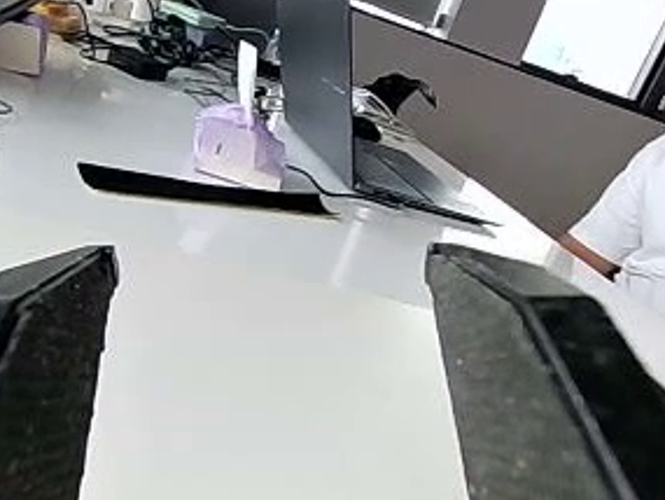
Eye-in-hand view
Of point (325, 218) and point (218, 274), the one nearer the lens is point (218, 274).
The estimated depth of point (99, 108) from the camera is 31 inches.
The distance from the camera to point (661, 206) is 44 inches.
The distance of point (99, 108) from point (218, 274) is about 15 inches.
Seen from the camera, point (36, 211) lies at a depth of 19 inches.
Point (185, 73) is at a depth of 48 inches.
